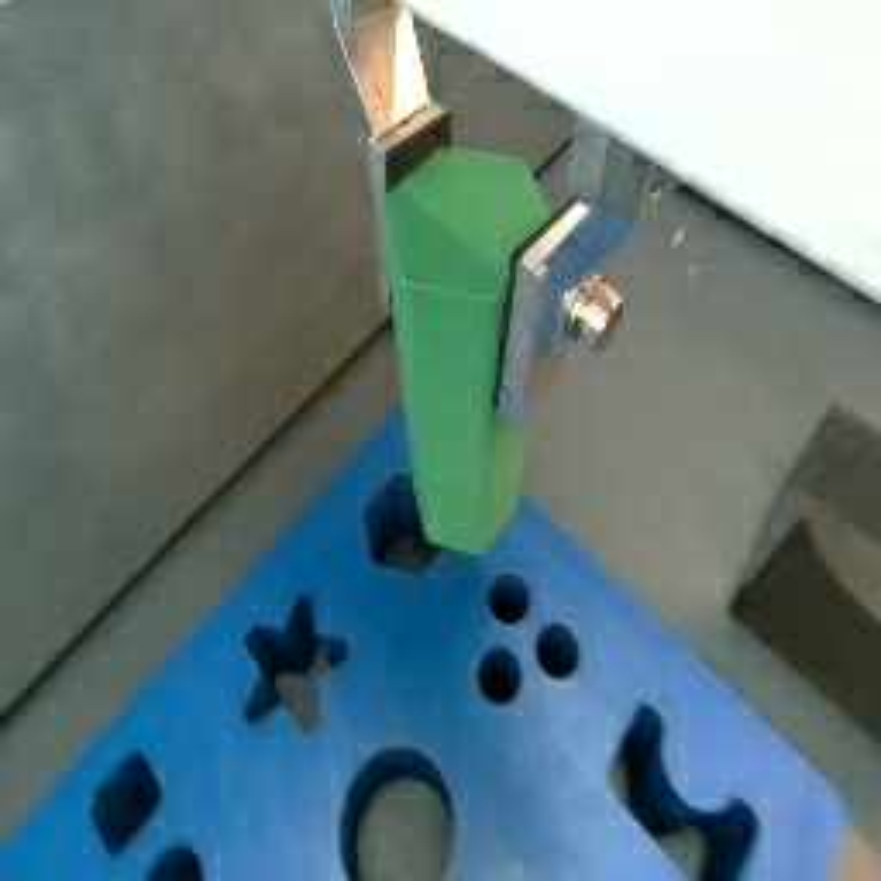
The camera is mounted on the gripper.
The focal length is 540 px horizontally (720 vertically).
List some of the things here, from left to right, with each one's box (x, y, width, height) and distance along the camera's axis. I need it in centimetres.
- blue shape sorting board: [0, 416, 843, 465]; 21.3 cm
- dark brown block: [733, 406, 148, 334]; 23.7 cm

